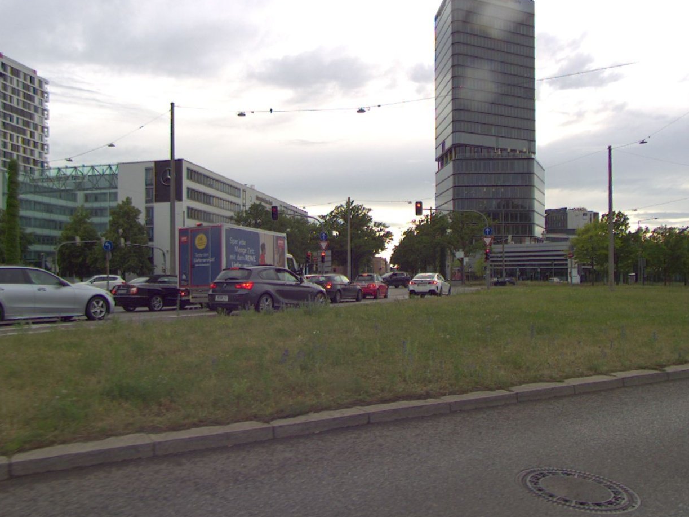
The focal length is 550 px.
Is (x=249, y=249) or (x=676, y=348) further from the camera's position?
(x=249, y=249)

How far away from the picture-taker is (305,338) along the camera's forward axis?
319 inches

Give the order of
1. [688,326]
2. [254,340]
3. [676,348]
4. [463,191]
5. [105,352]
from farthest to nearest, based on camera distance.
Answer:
[463,191]
[688,326]
[676,348]
[254,340]
[105,352]

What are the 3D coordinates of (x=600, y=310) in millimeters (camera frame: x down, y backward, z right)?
(1242, -14220, 6245)

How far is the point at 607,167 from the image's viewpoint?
49.2 meters

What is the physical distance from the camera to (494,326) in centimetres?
1047

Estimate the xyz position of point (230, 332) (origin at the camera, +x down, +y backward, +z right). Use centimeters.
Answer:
(110, -842, -176)

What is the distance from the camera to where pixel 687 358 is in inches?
334

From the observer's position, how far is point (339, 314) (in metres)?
11.6

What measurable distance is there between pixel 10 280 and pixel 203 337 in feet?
25.2

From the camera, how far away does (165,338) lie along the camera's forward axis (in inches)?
307

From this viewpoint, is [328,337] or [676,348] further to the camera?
[676,348]

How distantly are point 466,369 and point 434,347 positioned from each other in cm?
128

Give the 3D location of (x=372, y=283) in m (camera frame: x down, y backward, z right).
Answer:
(1.41, -32.81, 1.58)

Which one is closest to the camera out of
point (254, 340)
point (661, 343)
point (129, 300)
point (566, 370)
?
point (566, 370)

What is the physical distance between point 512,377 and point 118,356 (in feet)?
15.5

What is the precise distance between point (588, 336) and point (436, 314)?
305cm

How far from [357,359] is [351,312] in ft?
16.9

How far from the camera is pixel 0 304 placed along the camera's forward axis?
1254 centimetres

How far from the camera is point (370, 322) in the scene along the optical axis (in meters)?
10.5

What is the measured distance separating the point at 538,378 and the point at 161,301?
51.0 ft

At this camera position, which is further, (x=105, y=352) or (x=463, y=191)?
(x=463, y=191)

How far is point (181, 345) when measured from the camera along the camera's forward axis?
288 inches
